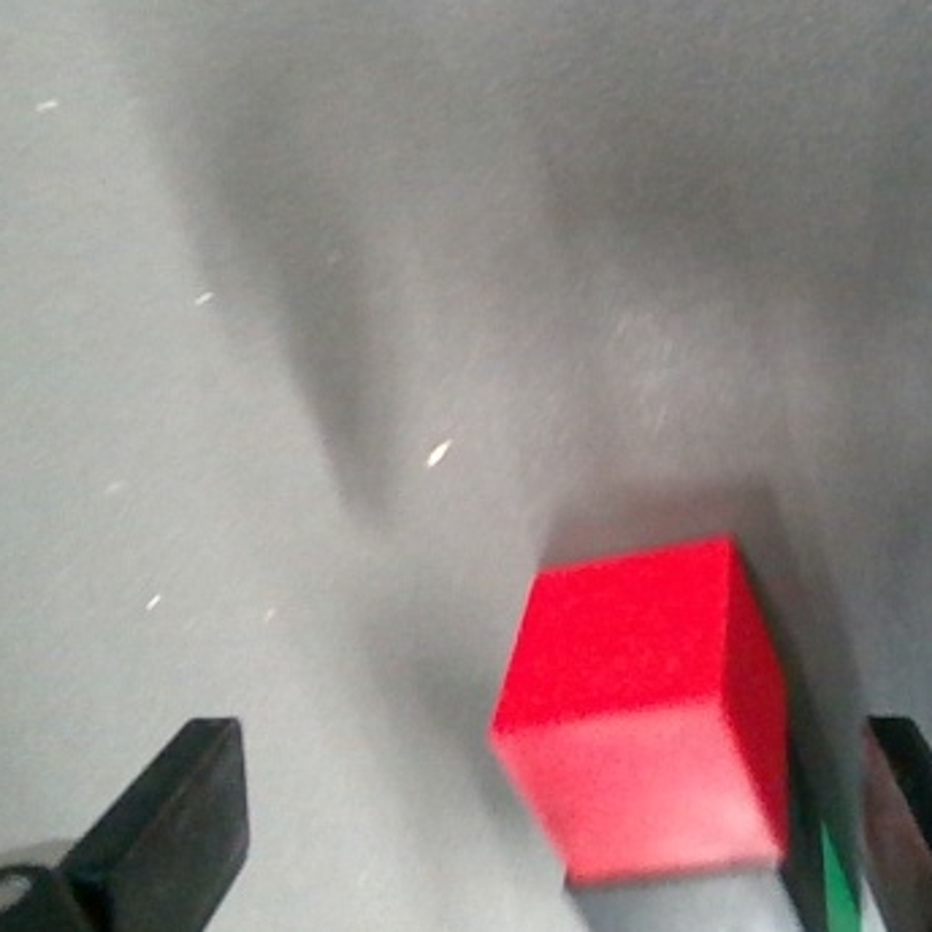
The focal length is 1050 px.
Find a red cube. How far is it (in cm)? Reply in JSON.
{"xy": [638, 732], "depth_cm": 13.7}
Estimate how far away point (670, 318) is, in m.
0.149
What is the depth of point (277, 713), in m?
0.195
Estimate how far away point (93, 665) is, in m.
0.195
